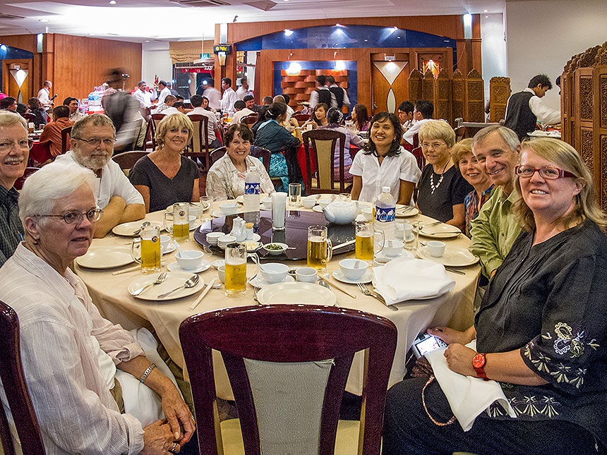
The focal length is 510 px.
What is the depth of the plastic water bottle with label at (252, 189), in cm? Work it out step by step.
Opposite edges: (252, 166), (251, 211)
Physical span ~ 25.2 cm
Span in the image = sqrt((252 - 251)**2 + (211 - 166)**2) = 45 px
Distance = focal length * physical span / span in the image = 510 * 25.2 / 45 = 285.6 cm
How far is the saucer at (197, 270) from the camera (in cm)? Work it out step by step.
Opposite edges: (166, 267), (210, 265)
Physical span ~ 17.4 cm
Span in the image = sqrt((210 - 166)**2 + (267 - 265)**2) = 44 px
Distance = focal length * physical span / span in the image = 510 * 17.4 / 44 = 201.7 cm
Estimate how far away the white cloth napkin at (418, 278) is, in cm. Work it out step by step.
Opposite edges: (373, 286), (449, 274)
Physical span ~ 26.7 cm
Span in the image = sqrt((449 - 373)**2 + (286 - 274)**2) = 77 px
Distance = focal length * physical span / span in the image = 510 * 26.7 / 77 = 176.8 cm
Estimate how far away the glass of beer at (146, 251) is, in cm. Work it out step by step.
Opposite edges: (144, 225), (147, 273)
Physical span ~ 18.7 cm
Span in the image = sqrt((147 - 144)**2 + (273 - 225)**2) = 48 px
Distance = focal length * physical span / span in the image = 510 * 18.7 / 48 = 198.7 cm
